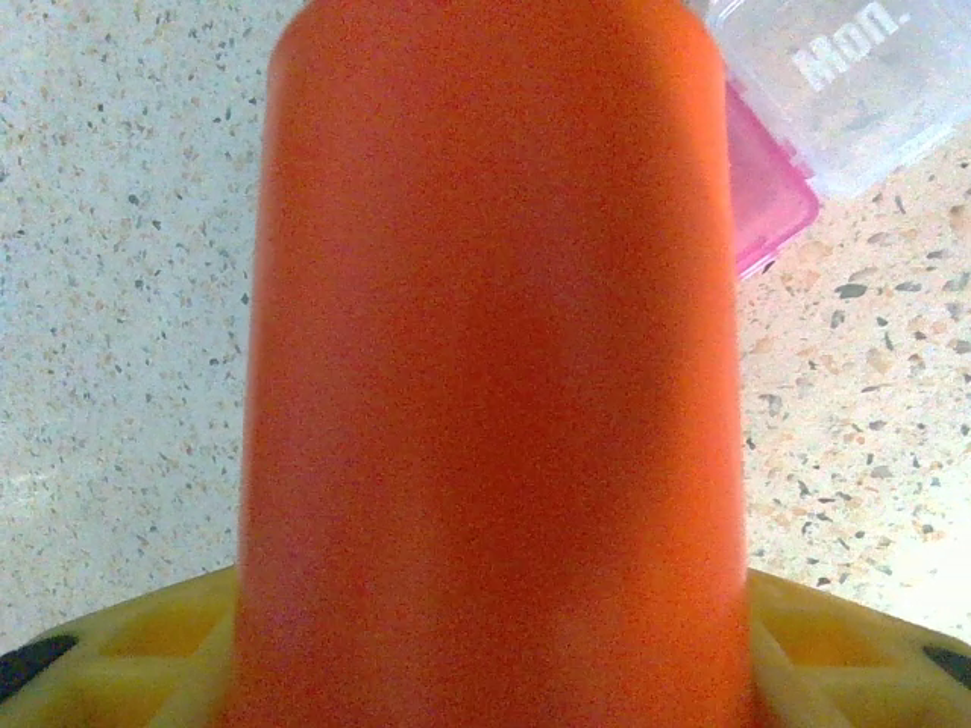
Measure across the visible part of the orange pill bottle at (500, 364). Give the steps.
Physical size ≈ 5.1 cm
Edges: (251, 364), (736, 364)
Size in pixels = 736 - 251 = 485 px
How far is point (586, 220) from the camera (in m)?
0.05
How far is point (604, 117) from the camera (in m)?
0.06
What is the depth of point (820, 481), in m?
0.12
